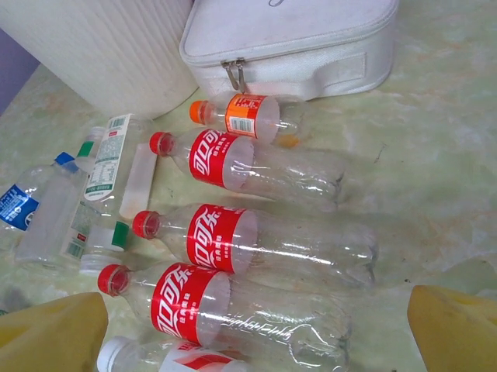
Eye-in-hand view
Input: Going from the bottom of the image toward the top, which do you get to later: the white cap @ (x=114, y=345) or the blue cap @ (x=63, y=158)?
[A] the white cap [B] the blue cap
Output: [B] the blue cap
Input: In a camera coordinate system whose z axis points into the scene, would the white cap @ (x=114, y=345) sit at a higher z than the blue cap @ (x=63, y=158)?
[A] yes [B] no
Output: [B] no
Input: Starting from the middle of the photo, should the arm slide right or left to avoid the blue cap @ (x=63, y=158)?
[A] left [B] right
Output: [B] right
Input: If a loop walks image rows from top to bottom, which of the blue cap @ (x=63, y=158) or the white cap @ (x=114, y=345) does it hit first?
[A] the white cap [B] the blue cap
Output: [B] the blue cap
